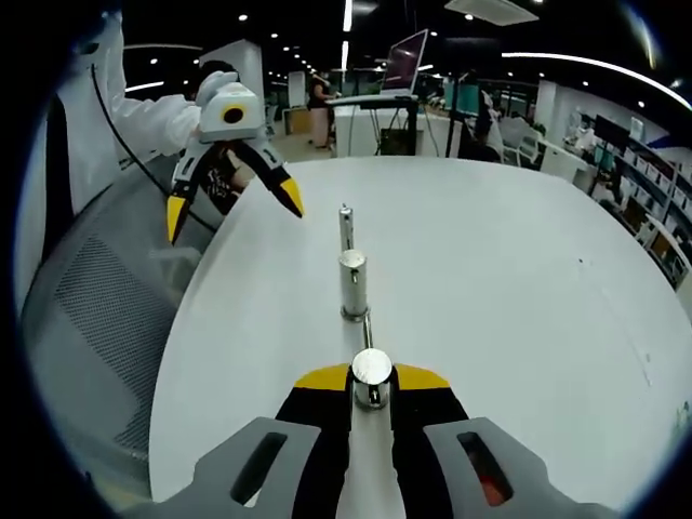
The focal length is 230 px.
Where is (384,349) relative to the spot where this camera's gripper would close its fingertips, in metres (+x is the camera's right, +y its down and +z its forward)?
(0.016, 0.006, 0.050)

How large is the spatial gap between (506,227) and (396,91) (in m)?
0.604

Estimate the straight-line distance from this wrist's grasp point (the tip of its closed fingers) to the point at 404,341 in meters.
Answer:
0.065

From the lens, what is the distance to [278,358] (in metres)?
0.168

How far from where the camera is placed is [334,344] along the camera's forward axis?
18.0 cm

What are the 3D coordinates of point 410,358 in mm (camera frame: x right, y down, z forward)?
(40, 73, 168)

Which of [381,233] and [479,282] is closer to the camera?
[479,282]

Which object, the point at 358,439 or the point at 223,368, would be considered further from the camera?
the point at 223,368

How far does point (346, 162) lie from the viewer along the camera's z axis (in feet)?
1.763

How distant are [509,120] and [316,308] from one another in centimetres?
279.5

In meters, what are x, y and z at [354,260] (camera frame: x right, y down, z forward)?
(-0.004, -0.004, 0.161)

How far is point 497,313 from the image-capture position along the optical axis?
19.6 centimetres

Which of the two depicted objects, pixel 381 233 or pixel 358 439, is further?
pixel 381 233

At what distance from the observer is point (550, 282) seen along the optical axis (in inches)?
8.73

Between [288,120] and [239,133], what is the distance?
17.902 feet

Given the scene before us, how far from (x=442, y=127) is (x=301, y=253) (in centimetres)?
201.5

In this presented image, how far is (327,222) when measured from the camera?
0.320 metres

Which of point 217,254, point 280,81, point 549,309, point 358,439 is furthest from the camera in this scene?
point 280,81

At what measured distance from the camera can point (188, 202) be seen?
19.2cm

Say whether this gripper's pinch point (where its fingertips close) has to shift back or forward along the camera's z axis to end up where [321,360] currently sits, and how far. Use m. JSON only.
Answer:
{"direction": "forward", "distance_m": 0.042}

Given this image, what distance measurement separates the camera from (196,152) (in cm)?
19.3

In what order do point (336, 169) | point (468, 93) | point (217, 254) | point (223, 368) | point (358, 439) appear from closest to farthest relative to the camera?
point (358, 439), point (223, 368), point (217, 254), point (336, 169), point (468, 93)

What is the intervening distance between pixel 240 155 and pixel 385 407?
314mm

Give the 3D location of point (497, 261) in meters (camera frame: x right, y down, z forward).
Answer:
(0.176, -0.005, 0.255)

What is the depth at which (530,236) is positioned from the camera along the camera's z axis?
0.981 feet

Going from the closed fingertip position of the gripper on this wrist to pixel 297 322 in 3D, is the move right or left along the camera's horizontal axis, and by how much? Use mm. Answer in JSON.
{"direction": "left", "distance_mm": 59}

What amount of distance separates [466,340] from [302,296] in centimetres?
15.8
